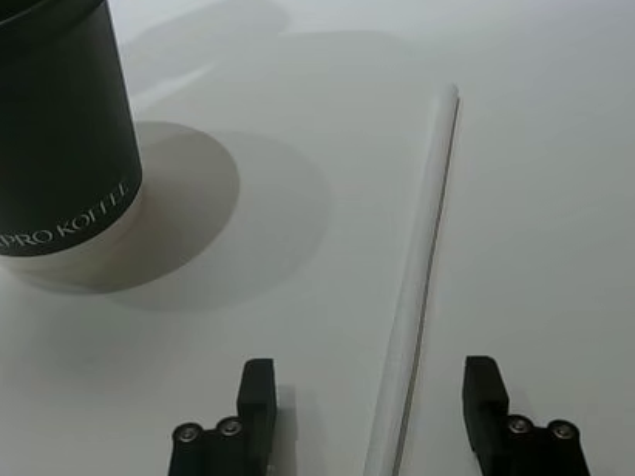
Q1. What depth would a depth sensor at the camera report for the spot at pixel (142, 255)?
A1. Close to 22.3 centimeters.

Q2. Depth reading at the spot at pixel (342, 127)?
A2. About 26.6 centimeters.

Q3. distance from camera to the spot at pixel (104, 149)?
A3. Maybe 19.5 centimeters.

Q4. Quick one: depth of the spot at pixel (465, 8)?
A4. 32.8 centimeters.

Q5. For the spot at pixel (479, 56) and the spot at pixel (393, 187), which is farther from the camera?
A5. The farther one is the spot at pixel (479, 56).

